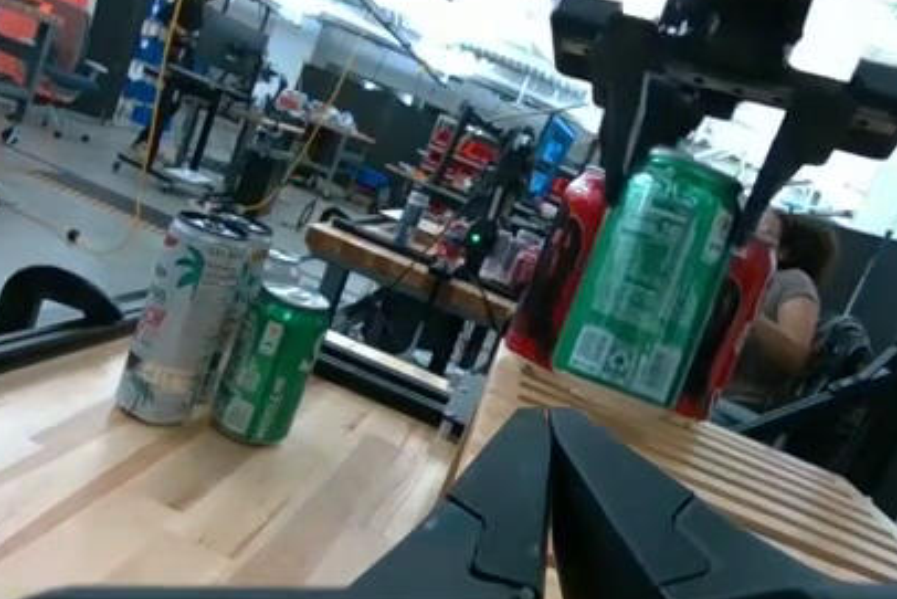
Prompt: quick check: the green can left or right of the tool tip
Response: right

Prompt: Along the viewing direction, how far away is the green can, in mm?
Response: 350

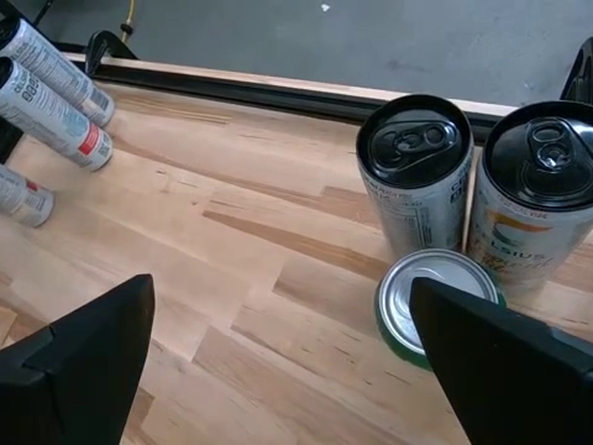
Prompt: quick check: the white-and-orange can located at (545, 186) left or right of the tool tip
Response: right

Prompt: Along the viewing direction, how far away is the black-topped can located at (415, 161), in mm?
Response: 193

